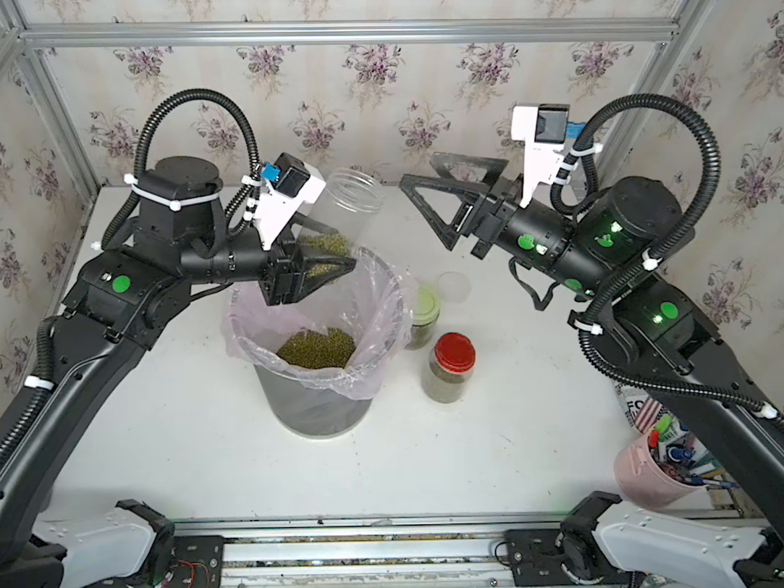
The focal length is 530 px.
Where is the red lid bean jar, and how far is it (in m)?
(452, 357), 0.823 m
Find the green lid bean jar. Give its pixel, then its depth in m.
(428, 311), 0.895 m
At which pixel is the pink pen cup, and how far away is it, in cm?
(636, 474), 76.0 cm
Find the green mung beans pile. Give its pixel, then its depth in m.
(326, 347), 0.925 m
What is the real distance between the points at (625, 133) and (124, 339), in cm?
112.2
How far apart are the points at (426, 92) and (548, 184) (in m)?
0.666
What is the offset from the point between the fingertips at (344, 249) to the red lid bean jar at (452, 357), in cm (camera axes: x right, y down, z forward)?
17.3, 17.3, 22.2
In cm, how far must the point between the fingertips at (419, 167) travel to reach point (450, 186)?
7.2
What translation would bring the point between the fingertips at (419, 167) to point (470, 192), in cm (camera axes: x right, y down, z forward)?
3.2, 3.2, -7.8
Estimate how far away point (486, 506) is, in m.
0.799
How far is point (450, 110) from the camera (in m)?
1.142
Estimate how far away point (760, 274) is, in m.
0.849
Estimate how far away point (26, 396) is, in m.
0.406
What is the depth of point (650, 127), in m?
1.097
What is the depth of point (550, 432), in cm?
87.2
